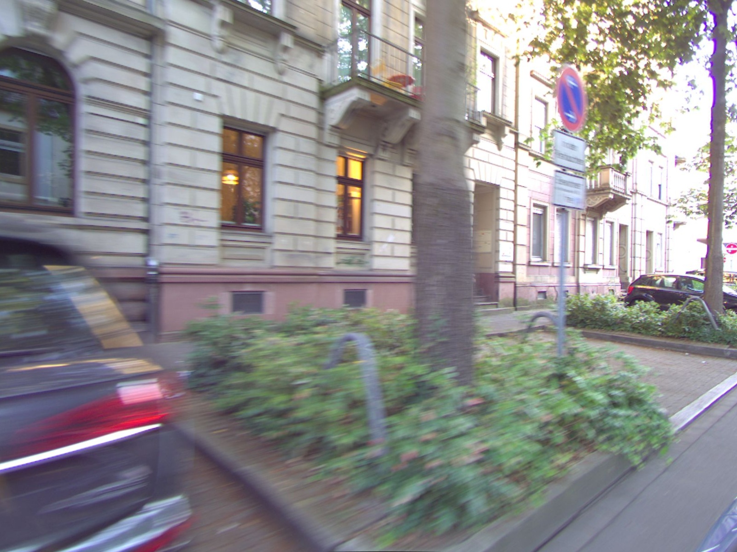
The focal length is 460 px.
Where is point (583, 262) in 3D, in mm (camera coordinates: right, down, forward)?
(8251, -484, 17281)

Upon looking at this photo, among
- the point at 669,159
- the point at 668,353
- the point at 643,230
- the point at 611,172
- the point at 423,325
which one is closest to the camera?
the point at 668,353

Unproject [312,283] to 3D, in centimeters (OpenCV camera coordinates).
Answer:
(-111, 15, 913)

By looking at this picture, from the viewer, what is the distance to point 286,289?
8.73m

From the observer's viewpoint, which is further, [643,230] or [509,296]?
[643,230]

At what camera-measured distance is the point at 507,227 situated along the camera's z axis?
1380 cm

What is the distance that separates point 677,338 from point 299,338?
7.67 meters

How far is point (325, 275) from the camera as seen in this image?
939 cm

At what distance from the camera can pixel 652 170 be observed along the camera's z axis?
23.2 metres

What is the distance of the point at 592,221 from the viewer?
18.0 meters

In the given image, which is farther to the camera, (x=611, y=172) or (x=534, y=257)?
(x=611, y=172)

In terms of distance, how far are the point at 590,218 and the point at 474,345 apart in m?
12.1

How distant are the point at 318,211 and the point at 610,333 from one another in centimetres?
689

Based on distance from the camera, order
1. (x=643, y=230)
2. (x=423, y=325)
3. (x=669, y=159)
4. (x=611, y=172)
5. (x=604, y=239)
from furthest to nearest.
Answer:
(x=669, y=159) > (x=643, y=230) > (x=604, y=239) > (x=611, y=172) > (x=423, y=325)

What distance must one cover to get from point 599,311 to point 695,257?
34608mm

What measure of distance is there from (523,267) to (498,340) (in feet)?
19.5

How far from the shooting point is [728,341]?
8.54 meters

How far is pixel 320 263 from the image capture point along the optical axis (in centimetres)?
940

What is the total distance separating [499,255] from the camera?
536 inches

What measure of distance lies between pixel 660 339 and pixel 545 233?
7354 millimetres

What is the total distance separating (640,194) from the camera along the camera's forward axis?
21.3 metres

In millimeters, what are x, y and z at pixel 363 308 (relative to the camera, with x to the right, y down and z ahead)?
(-65, 419, 6196)
